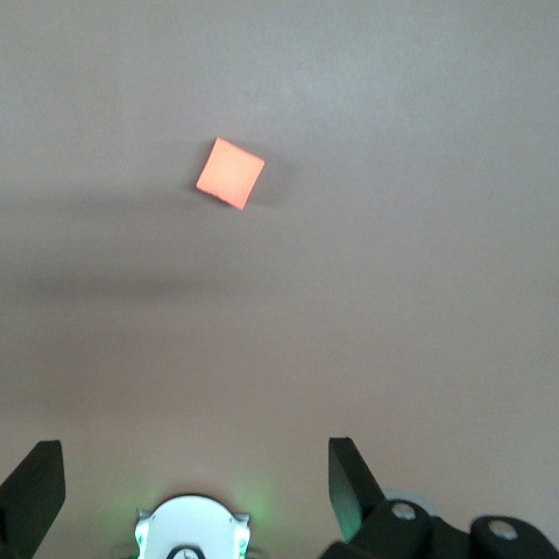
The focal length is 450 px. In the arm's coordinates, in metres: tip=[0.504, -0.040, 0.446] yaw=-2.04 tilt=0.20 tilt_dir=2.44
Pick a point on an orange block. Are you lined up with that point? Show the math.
Orange block: pixel (232, 169)
Going straight down, the gripper lands at: (230, 221)
Gap right in the picture ≈ 0.004 m
Gap up in the picture ≈ 0.069 m
Picture right, in the arm's axes = (cos(yaw), sin(yaw)) = (cos(-2.04), sin(-2.04)) = (-0.452, -0.892)
Picture up, in the arm's axes = (-sin(yaw), cos(yaw)) = (0.892, -0.452)
Move = gap right × picture right + gap up × picture up = 0.004 × (-0.452, -0.892) + 0.069 × (0.892, -0.452) = (0.060, -0.035) m
Target = tip + move = (0.504, -0.040) + (0.060, -0.035) = (0.564, -0.075) m
Distance to move = √(0.060² + (-0.035)²) = 0.069 m
Lined up (within 0.02 m)? 0.069 ≥ 0.02, so no
